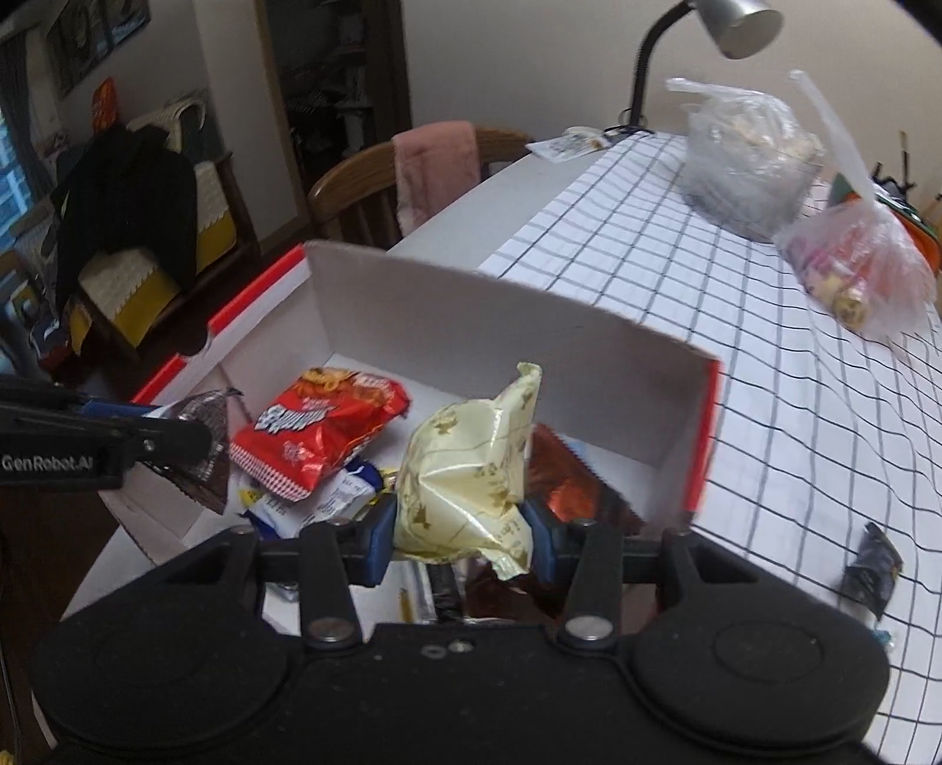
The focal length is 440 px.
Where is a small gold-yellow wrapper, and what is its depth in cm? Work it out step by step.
Location: (459, 484)
Opposite edges: (402, 465), (524, 471)
Size in the image = √((524 - 402)² + (471 - 465)²) = 122 px
True size ≈ 3.6 cm
Depth = focal length × true size / size in the image = 440 × 3.6 / 122 = 13.0 cm
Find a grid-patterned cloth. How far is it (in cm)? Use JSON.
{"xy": [829, 442], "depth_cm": 27.5}
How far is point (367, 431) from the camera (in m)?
0.264
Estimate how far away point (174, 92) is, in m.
1.290
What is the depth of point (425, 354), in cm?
30.8
